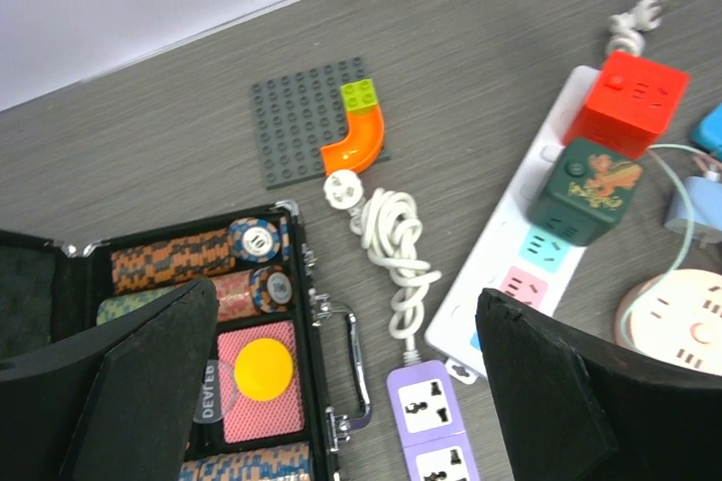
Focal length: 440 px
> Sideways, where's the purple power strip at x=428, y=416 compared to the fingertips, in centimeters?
It's 5.8 cm to the right.
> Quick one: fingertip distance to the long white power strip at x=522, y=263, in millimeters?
approx 249 mm
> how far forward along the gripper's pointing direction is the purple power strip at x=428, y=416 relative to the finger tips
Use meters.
0.027 m more.
